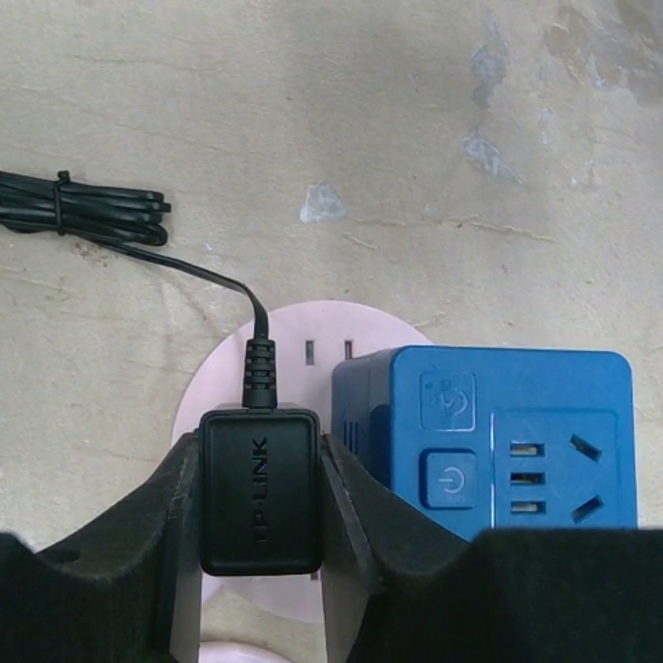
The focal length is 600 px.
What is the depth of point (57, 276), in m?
0.212
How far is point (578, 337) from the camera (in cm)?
23.4
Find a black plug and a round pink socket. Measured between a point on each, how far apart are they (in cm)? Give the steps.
Black plug: pixel (261, 452), depth ≈ 12.6 cm
Round pink socket: pixel (322, 330), depth ≈ 22.1 cm
Difference in the image plane ≈ 3.4 cm
Depth difference = 22.1 - 12.6 = 9.5 cm
Total distance = sqrt(difference in the image plane^2 + depth difference^2) = sqrt(3.4^2 + 9.5^2) = 10.1 cm
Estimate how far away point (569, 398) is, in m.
0.137
